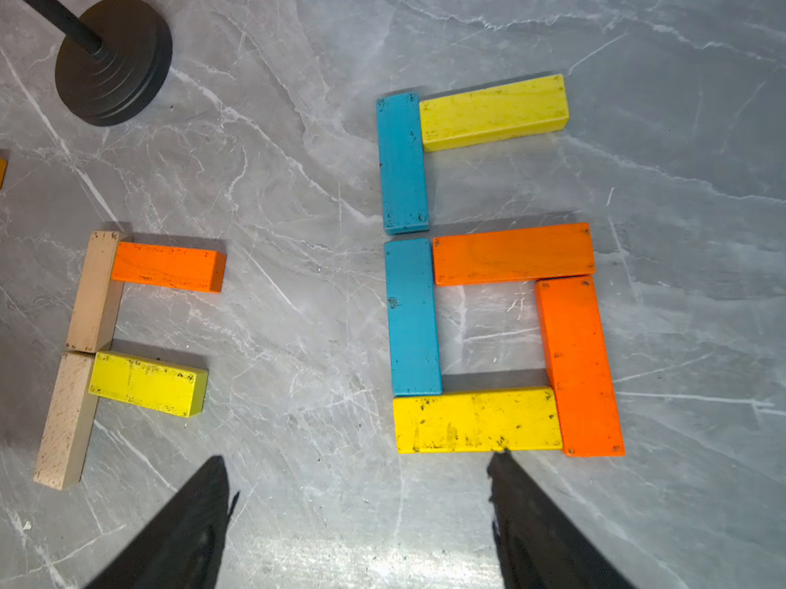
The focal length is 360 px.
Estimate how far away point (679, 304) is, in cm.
20.6
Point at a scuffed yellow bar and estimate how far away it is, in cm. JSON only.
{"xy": [148, 383], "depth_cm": 26.0}
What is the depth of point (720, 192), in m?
0.21
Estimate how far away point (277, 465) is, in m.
0.24
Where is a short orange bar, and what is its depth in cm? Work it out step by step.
Location: (167, 266)
Edge pixels: (166, 286), (171, 246)
Size in pixels = sqrt((171 - 166)^2 + (286 - 246)^2) = 40 px
Actual size ≈ 2.9 cm
Distance = focal length * actual size / size in pixels = 360 * 2.9 / 40 = 26.1 cm
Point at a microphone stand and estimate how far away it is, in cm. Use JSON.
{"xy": [114, 60], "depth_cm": 31.4}
